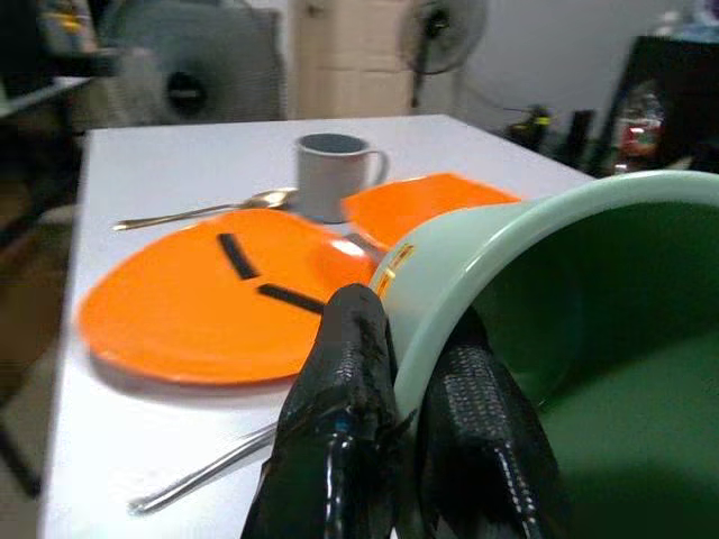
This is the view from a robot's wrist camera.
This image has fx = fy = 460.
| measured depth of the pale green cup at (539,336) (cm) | 14 |
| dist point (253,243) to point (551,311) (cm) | 32 |
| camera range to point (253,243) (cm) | 42 |
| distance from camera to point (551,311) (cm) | 14 |
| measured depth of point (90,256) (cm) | 41 |
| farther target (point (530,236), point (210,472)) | point (210,472) |
